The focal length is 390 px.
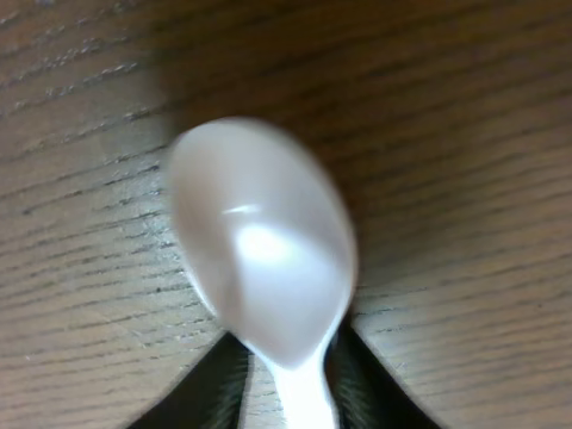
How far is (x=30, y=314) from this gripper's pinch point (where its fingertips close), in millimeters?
65

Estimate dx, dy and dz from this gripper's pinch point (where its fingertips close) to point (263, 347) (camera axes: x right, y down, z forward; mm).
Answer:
(-6, -3, -5)

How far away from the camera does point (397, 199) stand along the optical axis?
75mm

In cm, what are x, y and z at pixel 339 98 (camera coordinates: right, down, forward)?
(0.9, -2.0, 6.5)

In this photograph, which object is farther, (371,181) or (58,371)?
(58,371)

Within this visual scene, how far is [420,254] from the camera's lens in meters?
0.081

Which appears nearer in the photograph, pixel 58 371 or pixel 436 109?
pixel 436 109

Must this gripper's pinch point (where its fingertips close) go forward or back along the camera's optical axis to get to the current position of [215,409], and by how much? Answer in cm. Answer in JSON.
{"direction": "back", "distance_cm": 3.1}

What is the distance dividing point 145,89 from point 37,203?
0.116ft

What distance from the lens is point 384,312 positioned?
9.0cm

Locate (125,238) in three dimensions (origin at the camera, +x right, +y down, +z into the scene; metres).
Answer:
(-0.034, 0.005, 0.083)

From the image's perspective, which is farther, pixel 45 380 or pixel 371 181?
pixel 45 380

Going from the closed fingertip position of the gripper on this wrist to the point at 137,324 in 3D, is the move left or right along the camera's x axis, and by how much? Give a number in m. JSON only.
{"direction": "left", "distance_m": 0.038}

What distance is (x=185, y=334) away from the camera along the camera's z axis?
0.097 meters

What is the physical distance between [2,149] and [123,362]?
6.2cm

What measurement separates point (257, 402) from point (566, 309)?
80mm

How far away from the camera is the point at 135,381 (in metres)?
0.108

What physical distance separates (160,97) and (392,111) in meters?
0.040

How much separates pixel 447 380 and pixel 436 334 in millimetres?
18

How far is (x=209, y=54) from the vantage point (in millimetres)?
63

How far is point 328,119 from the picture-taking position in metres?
0.067

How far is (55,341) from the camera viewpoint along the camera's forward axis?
0.331ft

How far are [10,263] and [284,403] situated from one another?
74mm

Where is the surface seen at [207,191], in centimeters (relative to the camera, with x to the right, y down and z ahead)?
(-1.5, -0.4, 7.2)

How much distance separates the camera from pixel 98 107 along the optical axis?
0.223 ft
